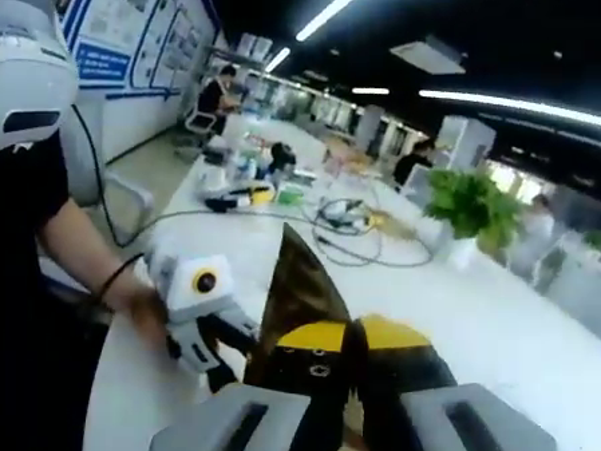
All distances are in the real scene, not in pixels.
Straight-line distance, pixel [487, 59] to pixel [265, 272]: 3.960 meters.
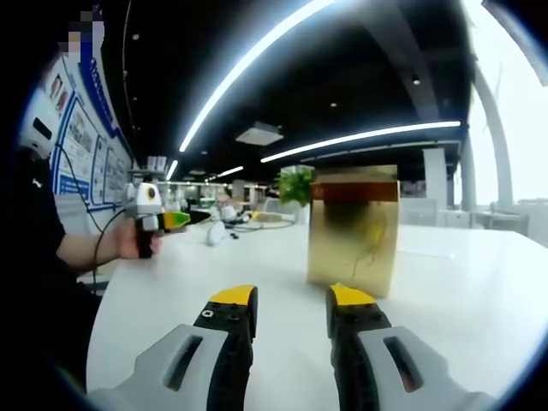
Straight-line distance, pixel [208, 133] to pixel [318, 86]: 2.980 meters.
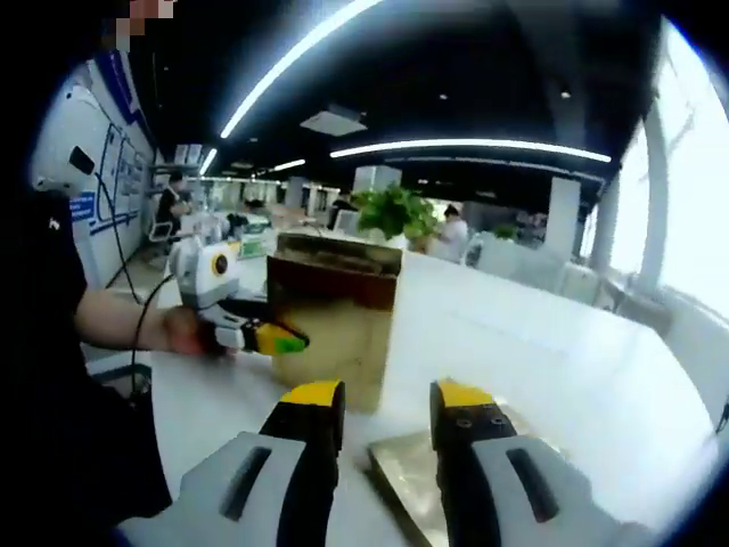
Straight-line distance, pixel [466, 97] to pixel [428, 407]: 3.645 meters.
